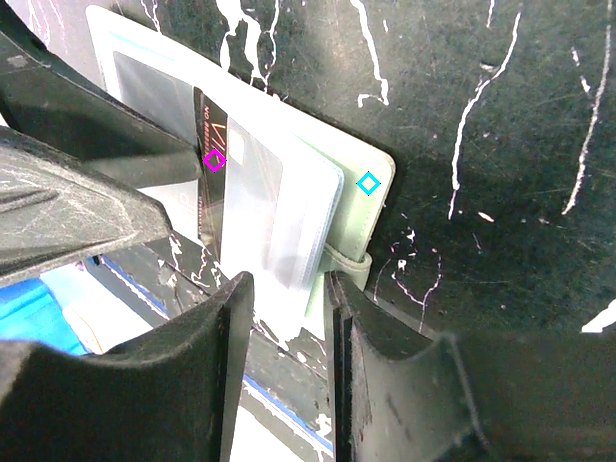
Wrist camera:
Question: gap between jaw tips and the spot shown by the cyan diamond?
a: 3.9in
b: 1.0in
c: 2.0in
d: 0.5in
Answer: c

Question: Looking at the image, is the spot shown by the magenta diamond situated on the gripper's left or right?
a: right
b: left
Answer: b

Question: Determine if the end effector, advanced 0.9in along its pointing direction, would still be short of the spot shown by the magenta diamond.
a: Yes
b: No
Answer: a

